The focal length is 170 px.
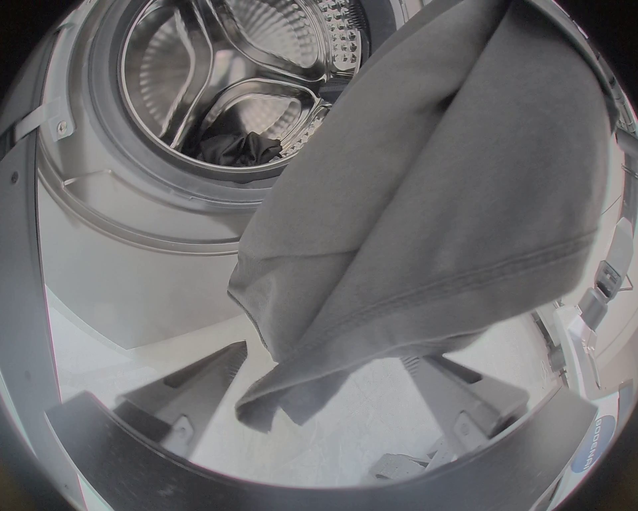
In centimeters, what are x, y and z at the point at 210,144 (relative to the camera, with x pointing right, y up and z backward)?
(-19.6, 20.1, -24.8)

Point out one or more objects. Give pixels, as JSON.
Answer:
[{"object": "drum", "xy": [279, 41]}]

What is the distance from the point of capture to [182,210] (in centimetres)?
14.1

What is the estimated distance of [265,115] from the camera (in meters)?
0.345

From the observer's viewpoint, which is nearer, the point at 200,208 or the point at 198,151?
the point at 200,208

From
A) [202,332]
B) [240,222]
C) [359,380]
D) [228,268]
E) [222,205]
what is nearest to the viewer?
[222,205]

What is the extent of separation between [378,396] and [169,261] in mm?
516

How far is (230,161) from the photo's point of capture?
240 millimetres

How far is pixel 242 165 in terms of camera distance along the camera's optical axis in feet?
0.819

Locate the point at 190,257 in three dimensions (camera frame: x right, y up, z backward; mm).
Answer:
(-154, -3, -179)

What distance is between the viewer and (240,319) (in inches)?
14.74

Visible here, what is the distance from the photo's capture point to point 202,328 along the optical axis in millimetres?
316

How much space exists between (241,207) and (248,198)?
13mm

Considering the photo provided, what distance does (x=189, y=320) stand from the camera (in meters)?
0.267

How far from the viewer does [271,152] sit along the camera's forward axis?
27.2cm

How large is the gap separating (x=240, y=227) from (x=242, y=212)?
22 millimetres

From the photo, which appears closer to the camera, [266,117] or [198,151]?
[198,151]

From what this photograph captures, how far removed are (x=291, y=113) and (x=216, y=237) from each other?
1.349ft
